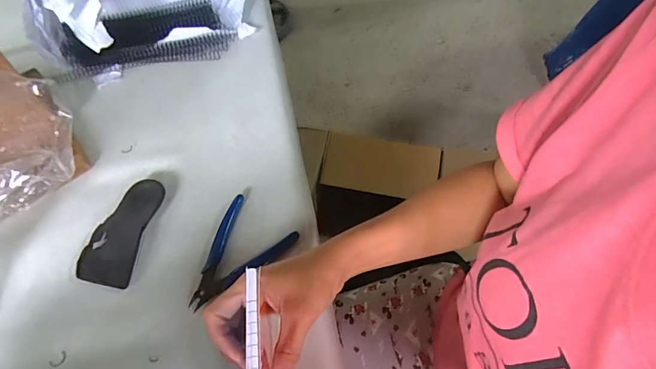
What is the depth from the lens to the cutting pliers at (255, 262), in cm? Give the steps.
Opposite edges: (193, 311), (299, 233)
Real size across the line of sight ~ 13.6 cm
Size in pixels = sqrt((299 - 193)**2 + (311 - 233)**2) = 132 px
Focal length ~ 400 px
Depth = focal length * real size / size in pixels = 400 * 13.6 / 132 = 41.2 cm
